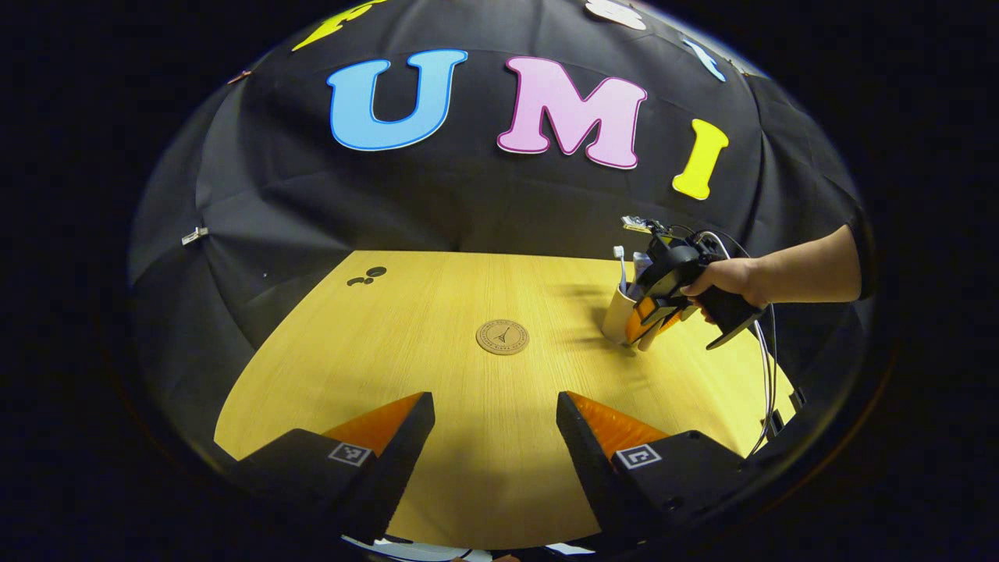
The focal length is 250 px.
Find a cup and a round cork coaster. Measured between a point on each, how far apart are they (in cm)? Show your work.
Cup: pixel (619, 316), depth ~ 39.3 cm
Round cork coaster: pixel (503, 337), depth ~ 41.8 cm
Offset in the image plane ~ 20.5 cm
Depth offset = 41.8 - 39.3 = 2.5 cm
Total distance = sqrt(offset in the image plane**2 + depth offset**2) = sqrt(20.5**2 + 2.5**2) = 20.7 cm
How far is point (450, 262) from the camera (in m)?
0.635
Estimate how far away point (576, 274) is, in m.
0.636
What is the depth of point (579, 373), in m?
0.358
